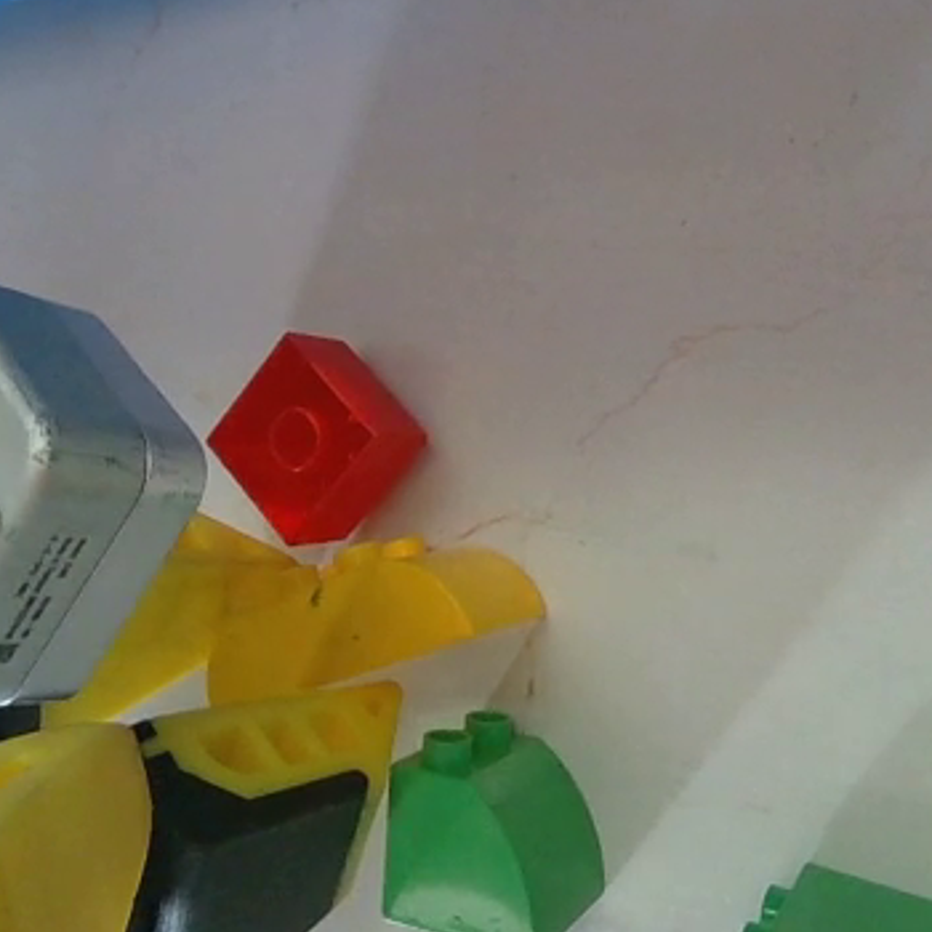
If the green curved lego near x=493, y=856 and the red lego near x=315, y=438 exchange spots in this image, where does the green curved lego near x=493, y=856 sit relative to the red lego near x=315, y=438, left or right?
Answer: left
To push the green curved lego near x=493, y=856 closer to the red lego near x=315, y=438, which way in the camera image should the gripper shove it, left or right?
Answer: left
